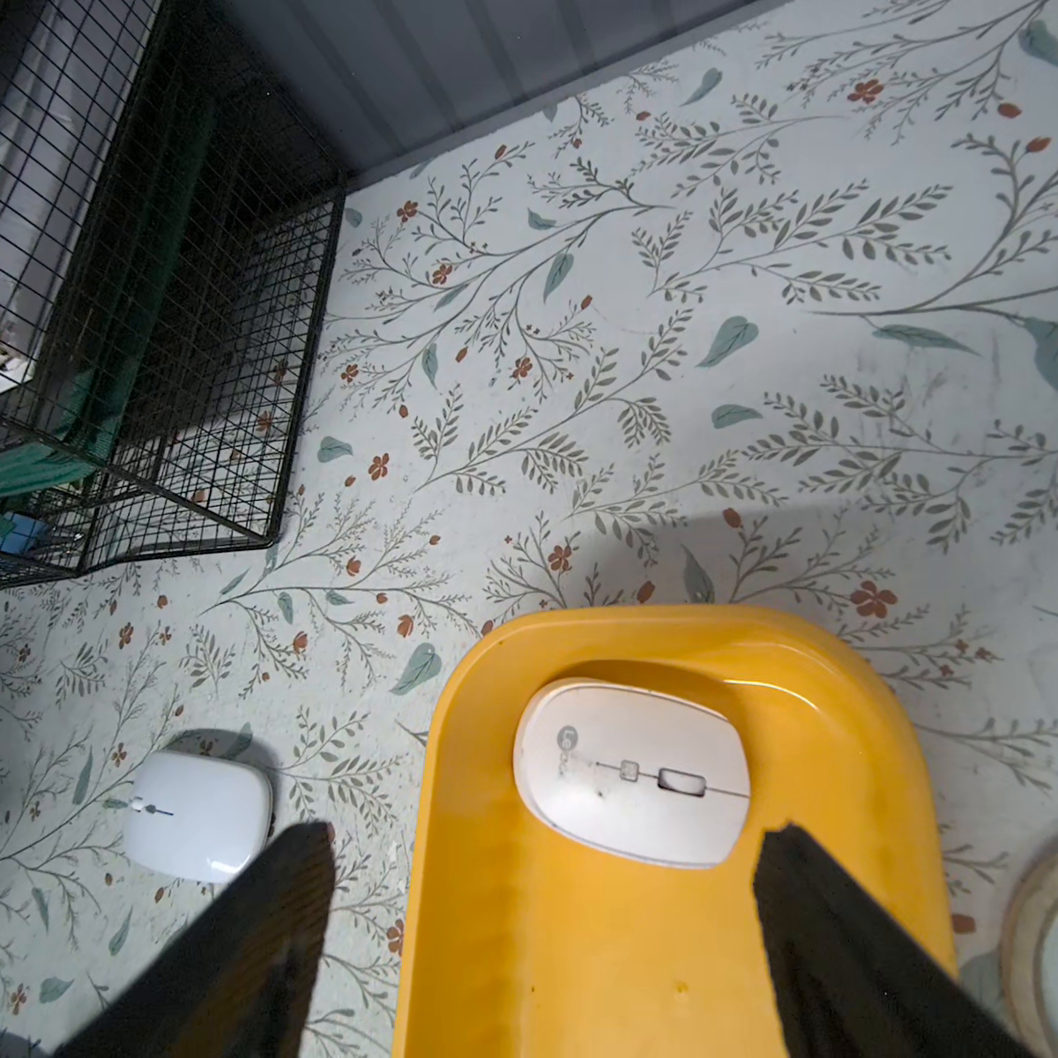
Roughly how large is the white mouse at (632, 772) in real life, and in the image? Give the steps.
Physical span: about 9.2 cm
Opposite edges: (515, 743), (748, 801)
Apparent span = sqrt((748 - 515)^2 + (801 - 743)^2) = 240 px
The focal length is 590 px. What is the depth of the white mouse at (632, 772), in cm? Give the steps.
Depth = focal length * physical span / apparent span = 590 * 9.2 / 240 = 22.6 cm
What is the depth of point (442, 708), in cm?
22.7
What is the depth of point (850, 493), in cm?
25.1
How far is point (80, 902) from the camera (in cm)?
36.9
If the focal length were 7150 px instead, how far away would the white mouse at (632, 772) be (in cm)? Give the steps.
Depth = focal length * physical span / apparent span = 7150 * 9.2 / 240 = 274.1 cm
